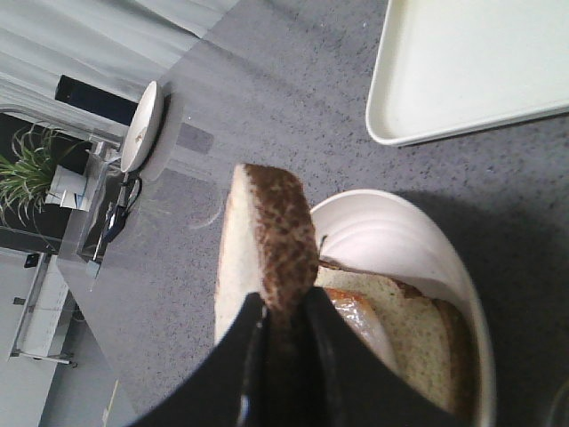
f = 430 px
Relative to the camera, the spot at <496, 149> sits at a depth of 23 centimetres.
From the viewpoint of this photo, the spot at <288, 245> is 10 centimetres away.
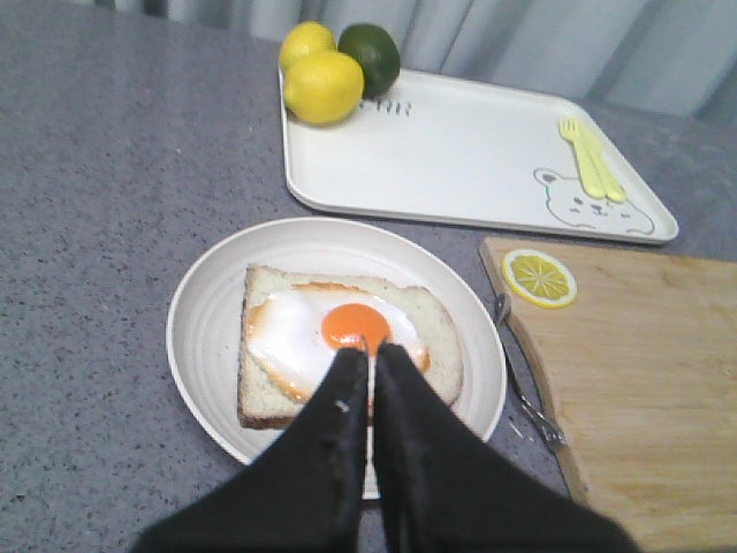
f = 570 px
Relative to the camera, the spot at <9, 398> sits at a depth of 28 centimetres.
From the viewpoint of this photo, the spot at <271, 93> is 56 centimetres away.
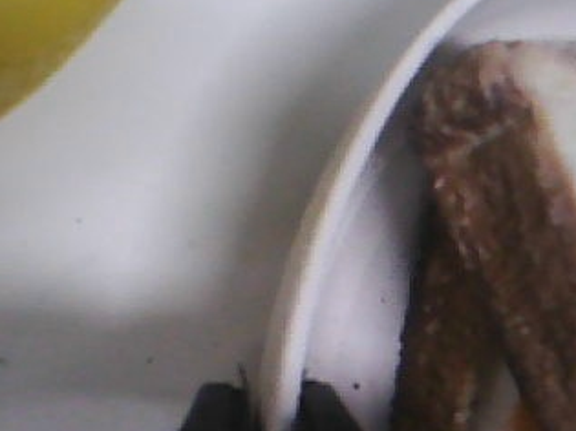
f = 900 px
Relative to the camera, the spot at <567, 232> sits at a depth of 12 centimetres.
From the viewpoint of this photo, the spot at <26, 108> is 13 centimetres away.
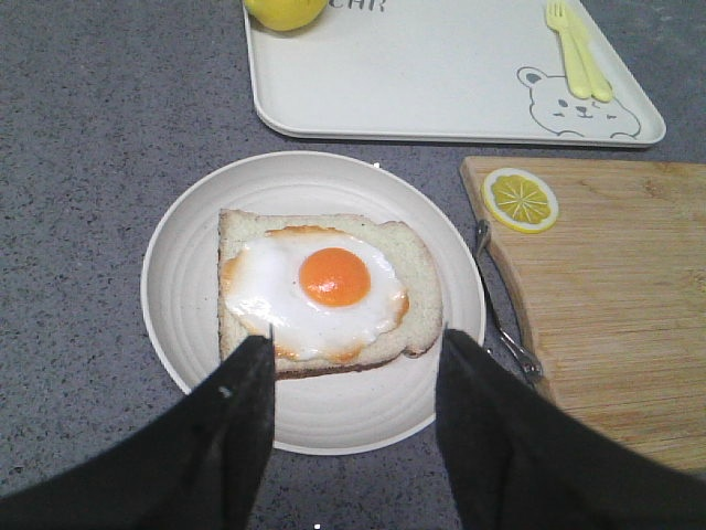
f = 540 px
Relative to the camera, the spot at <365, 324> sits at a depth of 31 centimetres.
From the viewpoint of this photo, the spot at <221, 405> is 8 centimetres away.
